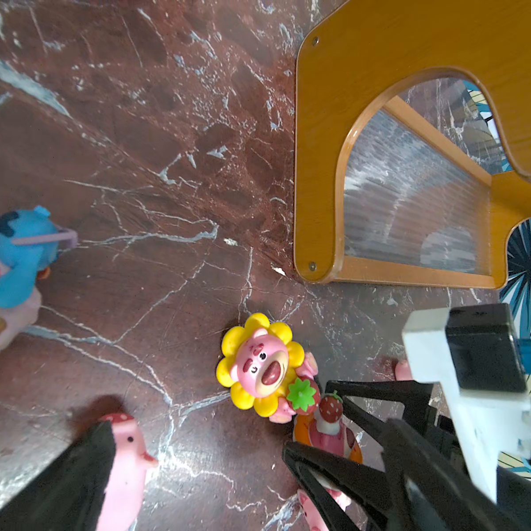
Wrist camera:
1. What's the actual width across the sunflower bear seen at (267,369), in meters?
0.056 m
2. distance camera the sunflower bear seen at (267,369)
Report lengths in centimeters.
18.3 cm
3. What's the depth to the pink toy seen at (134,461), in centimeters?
13.7 cm
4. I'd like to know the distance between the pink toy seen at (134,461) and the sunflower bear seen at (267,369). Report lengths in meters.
0.083 m
